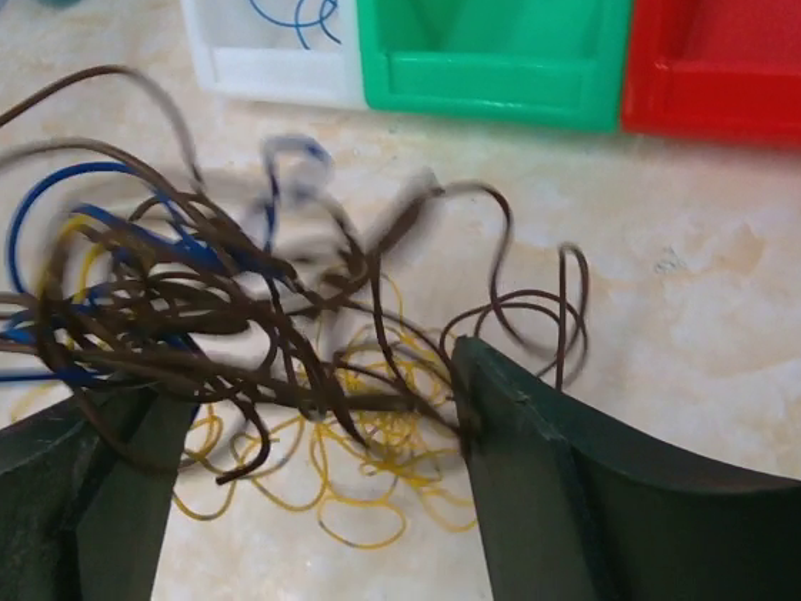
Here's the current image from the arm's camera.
> On a centred gripper, which side is a bumper pad against the shallow white plastic bin located at (256, 66) least needed, left or right?
Right.
> Which half of the photo would you search to find the part of the shallow white plastic bin located at (256, 66), right or left?
Left.
